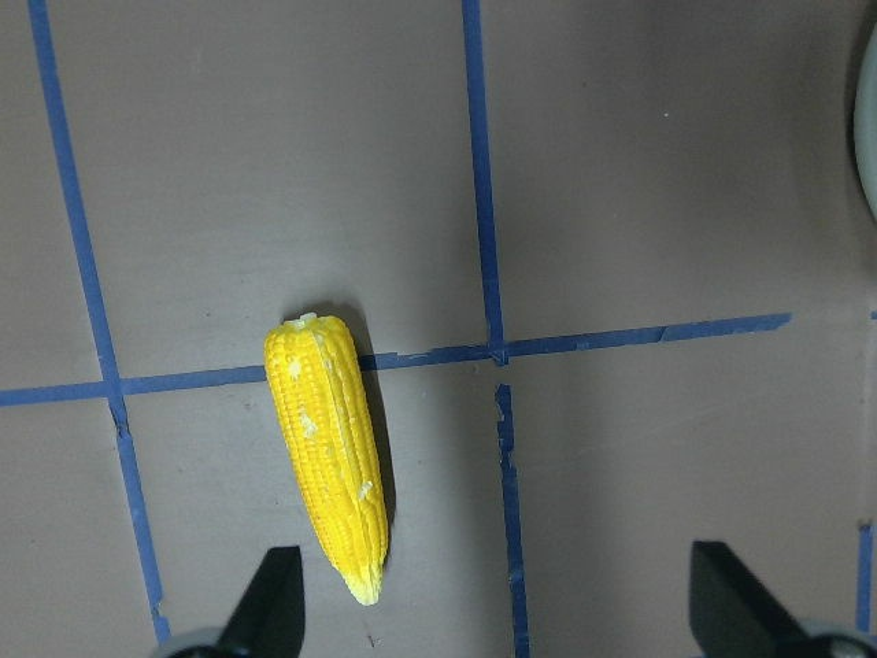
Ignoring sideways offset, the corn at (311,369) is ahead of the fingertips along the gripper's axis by 18.4 cm.
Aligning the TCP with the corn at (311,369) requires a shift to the left.
